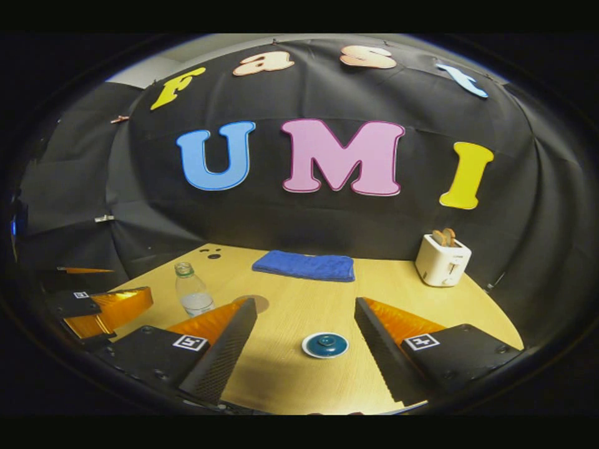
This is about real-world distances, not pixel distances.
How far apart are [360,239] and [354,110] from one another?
21.44 inches

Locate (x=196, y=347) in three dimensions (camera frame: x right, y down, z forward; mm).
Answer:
(-47, 62, 65)

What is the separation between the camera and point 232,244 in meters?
0.936

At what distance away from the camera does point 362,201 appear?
675 mm

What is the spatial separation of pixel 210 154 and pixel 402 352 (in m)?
0.868

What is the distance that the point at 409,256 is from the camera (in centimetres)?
74.4

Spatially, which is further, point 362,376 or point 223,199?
point 223,199

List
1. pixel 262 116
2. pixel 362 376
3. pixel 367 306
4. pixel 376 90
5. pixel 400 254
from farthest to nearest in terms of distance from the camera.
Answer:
1. pixel 400 254
2. pixel 262 116
3. pixel 376 90
4. pixel 362 376
5. pixel 367 306

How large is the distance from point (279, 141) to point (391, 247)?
2.061 ft

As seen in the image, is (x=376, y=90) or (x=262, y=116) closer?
(x=376, y=90)

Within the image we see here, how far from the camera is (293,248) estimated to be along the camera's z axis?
83.7 cm

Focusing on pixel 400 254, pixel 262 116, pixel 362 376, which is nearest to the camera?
pixel 362 376

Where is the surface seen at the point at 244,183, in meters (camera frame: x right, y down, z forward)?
(-0.216, -0.182, 0.745)

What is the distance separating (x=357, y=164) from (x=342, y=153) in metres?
0.067

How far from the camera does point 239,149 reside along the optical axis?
684 millimetres

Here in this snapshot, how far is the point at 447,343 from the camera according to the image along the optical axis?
5.7cm

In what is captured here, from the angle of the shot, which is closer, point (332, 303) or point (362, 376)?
point (362, 376)

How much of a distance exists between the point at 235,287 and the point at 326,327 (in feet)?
1.124

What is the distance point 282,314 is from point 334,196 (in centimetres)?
47.1

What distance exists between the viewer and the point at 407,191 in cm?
61.7

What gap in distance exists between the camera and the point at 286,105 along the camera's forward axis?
586 mm

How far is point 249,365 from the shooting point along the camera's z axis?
0.297 meters

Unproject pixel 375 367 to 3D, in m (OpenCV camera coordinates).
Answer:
(0.148, 0.322, 0.278)
